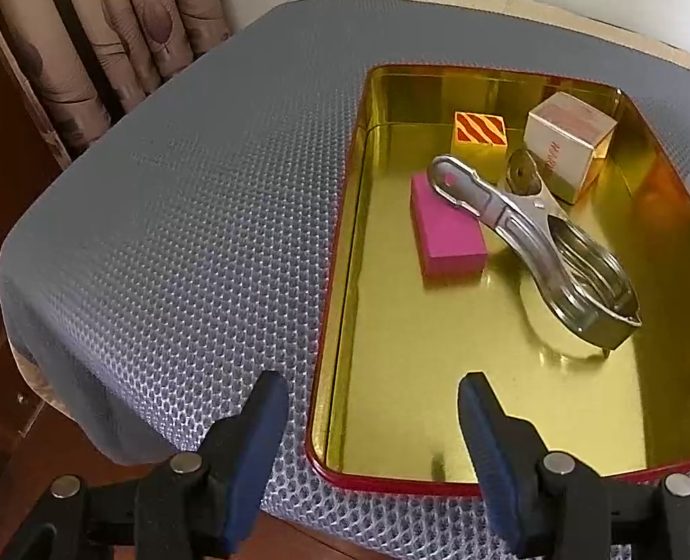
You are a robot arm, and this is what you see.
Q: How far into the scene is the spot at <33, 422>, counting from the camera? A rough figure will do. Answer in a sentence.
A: The spot at <33, 422> appears at a camera distance of 836mm.
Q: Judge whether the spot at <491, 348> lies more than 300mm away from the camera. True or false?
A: false
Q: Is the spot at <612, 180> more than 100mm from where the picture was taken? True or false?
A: true
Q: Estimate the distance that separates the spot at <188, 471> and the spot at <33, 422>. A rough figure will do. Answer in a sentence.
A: In the real scene, the spot at <188, 471> and the spot at <33, 422> are separated by 1137mm, point to point.
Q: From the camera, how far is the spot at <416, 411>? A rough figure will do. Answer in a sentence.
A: From the viewpoint of this photo, the spot at <416, 411> is 181mm away.
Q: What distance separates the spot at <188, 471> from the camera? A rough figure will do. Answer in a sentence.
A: Measured from the camera, the spot at <188, 471> is 75mm away.
